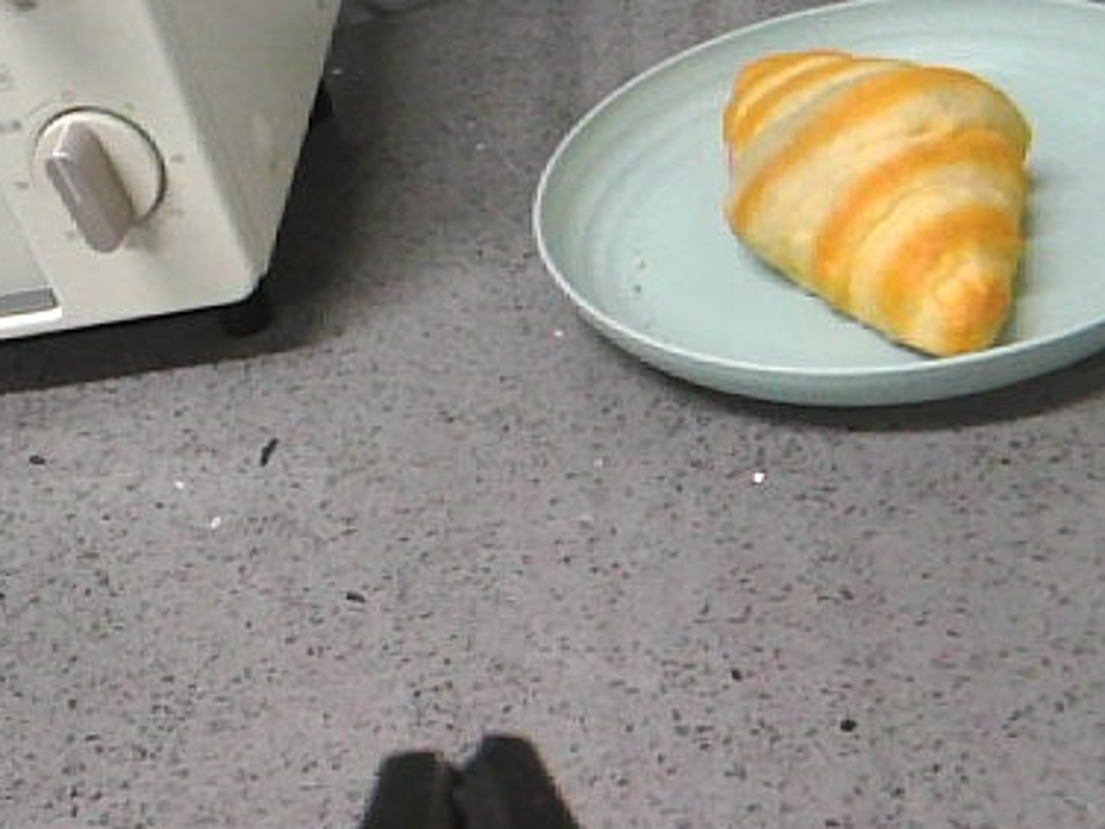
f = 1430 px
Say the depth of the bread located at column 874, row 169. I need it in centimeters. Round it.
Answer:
around 38 cm
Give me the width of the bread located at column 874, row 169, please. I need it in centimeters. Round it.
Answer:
around 8 cm
